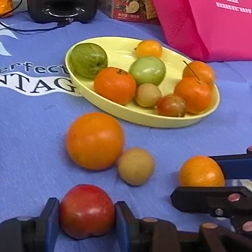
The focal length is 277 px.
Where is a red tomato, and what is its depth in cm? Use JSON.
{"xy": [86, 211], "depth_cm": 13.5}
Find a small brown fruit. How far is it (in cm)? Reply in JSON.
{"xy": [135, 166], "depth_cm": 18.4}
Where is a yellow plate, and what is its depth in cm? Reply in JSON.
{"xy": [125, 111], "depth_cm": 24.6}
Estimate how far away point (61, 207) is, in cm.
14.2
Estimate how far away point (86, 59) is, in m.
0.285
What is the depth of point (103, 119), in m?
0.196
